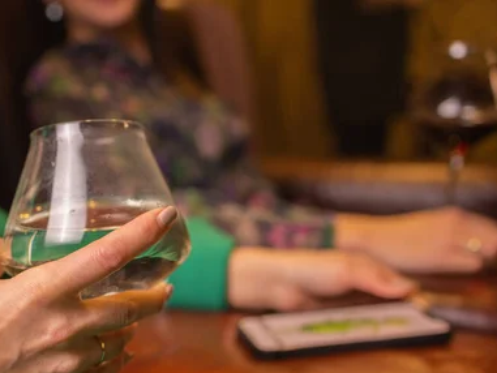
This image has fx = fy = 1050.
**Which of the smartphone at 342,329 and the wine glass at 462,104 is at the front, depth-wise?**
smartphone

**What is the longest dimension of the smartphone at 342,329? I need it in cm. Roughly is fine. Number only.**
16

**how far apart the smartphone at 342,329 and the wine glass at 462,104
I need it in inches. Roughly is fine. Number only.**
11

